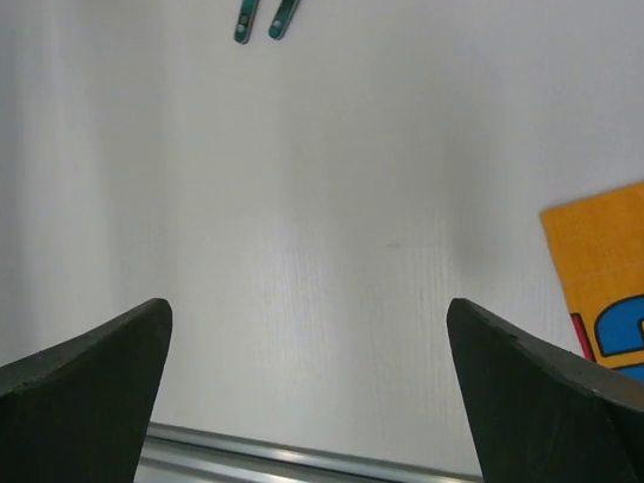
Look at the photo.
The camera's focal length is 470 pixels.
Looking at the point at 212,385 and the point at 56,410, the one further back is the point at 212,385.
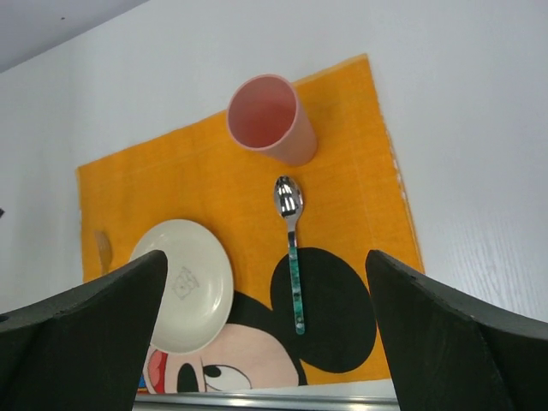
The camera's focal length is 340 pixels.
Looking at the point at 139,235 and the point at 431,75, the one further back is the point at 139,235.
